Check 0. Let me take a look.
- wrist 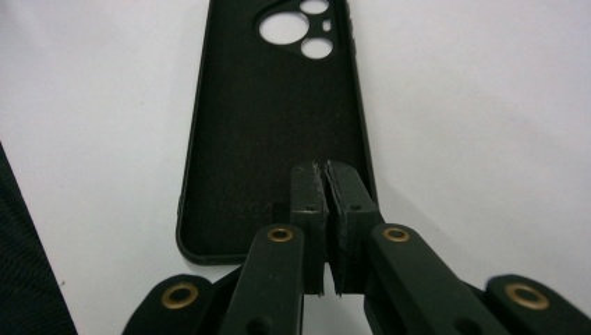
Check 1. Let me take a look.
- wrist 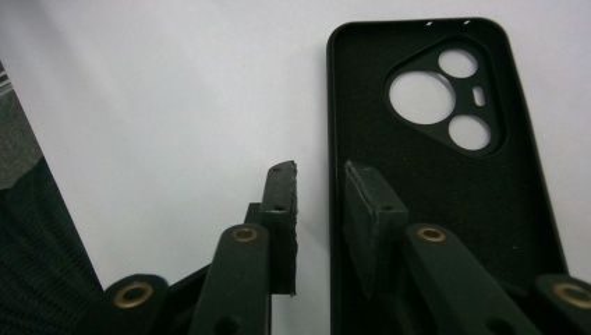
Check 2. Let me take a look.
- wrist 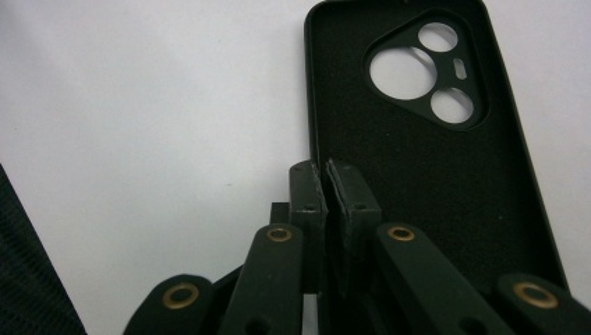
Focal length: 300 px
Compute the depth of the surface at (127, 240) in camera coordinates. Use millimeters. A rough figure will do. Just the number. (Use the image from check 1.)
123

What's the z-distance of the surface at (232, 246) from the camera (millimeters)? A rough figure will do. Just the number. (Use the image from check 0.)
105

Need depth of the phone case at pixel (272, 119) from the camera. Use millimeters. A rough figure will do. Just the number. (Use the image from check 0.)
146

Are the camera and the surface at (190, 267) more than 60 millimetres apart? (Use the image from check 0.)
Yep

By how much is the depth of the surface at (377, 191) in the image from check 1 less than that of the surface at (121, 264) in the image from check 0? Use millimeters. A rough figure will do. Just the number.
40

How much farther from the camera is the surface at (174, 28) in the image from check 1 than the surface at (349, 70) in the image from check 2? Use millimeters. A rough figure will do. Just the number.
26

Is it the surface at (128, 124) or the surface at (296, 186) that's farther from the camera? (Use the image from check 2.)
surface at (128, 124)

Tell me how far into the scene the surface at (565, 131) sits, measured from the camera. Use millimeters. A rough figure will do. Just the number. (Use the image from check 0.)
140

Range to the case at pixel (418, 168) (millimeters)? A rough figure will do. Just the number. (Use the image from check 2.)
105

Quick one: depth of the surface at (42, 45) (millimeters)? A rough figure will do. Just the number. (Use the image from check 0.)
178

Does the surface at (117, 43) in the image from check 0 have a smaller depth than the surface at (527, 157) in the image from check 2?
Nope

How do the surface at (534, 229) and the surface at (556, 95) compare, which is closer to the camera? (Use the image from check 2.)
surface at (534, 229)

